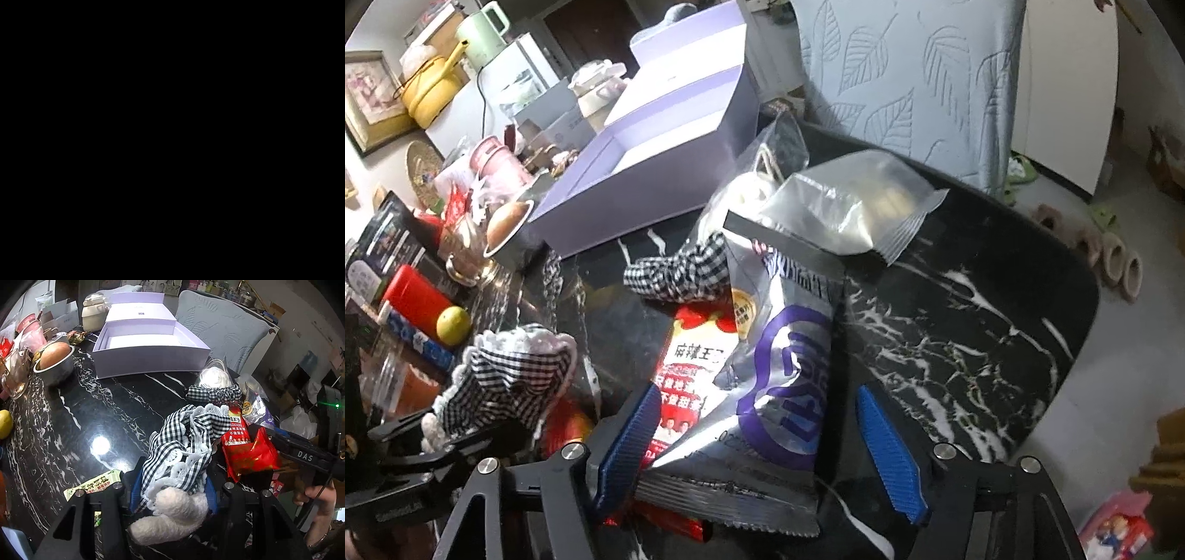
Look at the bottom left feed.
[request] From where this photo was taken, how far away is the checked cloth at pixel (183, 439)?
1. 9.6cm 2. 4.4cm 3. 6.5cm
[reply] 1
[request] Please compute the straight-line distance between the red packet at pixel (250, 452) and the box at pixel (151, 351).
1. 41.2cm 2. 21.5cm
[reply] 2
[request] Could you estimate how far pixel (121, 325) is from the camera?
1. 28.8cm 2. 17.2cm 3. 10.3cm
[reply] 1
[request] Where along the depth axis is the table at pixel (90, 413), counting from the camera?
1. 16.8cm 2. 36.6cm
[reply] 1
[request] What's the distance from my viewpoint to the box at pixel (151, 351)?
1. 59.6cm 2. 11.5cm 3. 19.9cm 4. 34.4cm
[reply] 3
[request] The red packet at pixel (250, 452) vs pixel (161, 396): is the first one farther from the camera?
1. Yes 2. No
[reply] 2
[request] what is distance of pixel (135, 381) to the camera
1. 21.9cm 2. 13.7cm 3. 34.9cm
[reply] 1
[request] Could you tell me how far apart pixel (135, 381) and the checked cloth at pixel (183, 439) really are?
1. 8.1cm 2. 16.8cm
[reply] 2
